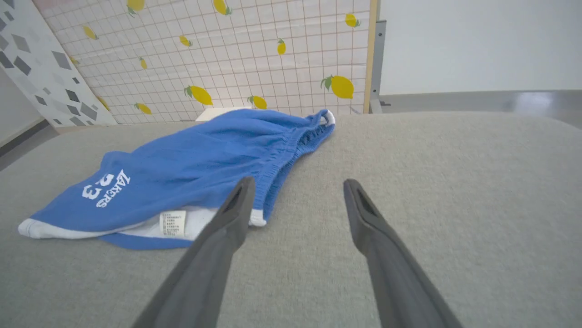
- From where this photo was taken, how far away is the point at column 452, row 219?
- 20.1 centimeters
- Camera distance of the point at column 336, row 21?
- 68.1 centimeters
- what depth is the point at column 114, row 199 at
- 27.2 centimeters
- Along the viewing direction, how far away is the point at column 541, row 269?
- 16.2 centimeters
